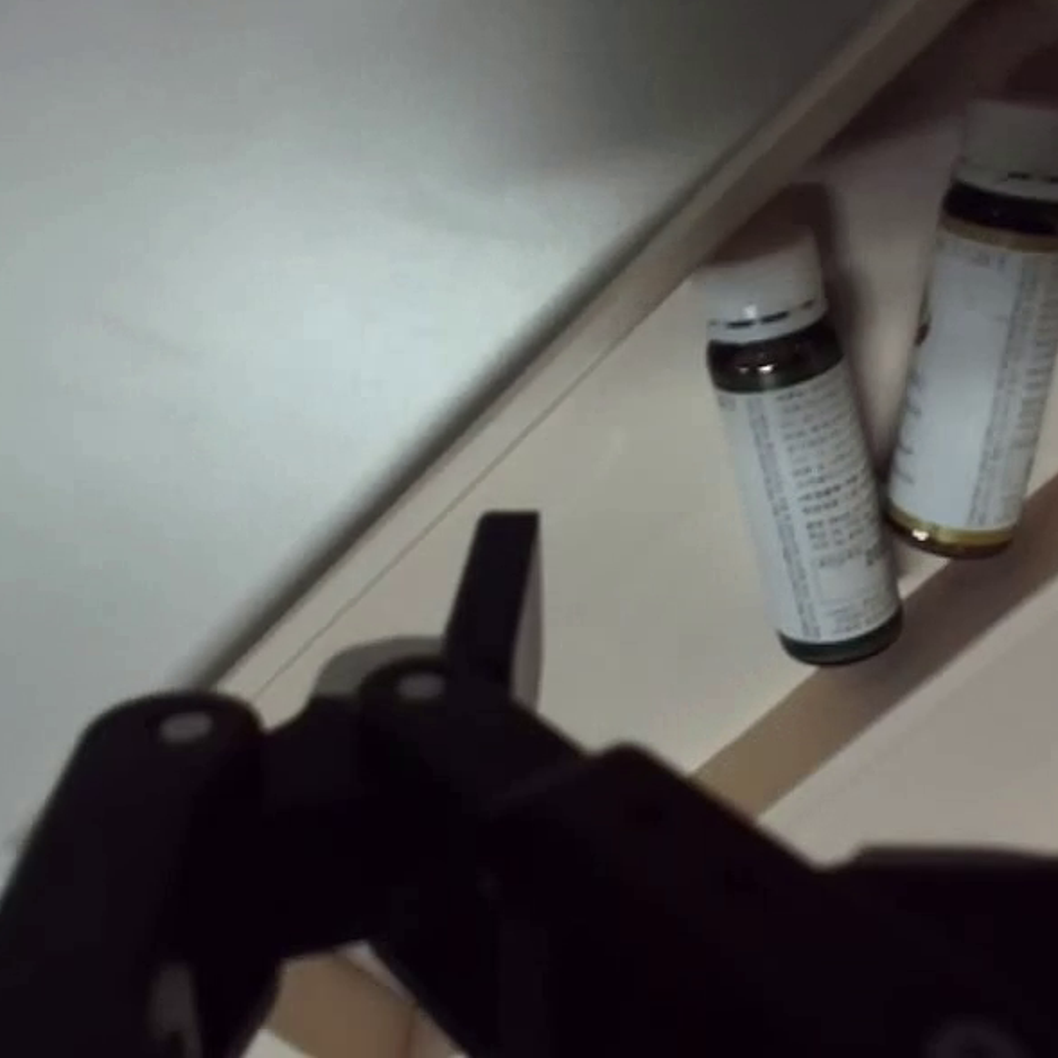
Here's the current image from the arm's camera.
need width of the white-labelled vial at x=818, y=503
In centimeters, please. roughly 2.3 cm
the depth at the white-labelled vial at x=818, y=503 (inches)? roughly 8.8 in
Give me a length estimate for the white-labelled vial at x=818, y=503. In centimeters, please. roughly 7.3 cm
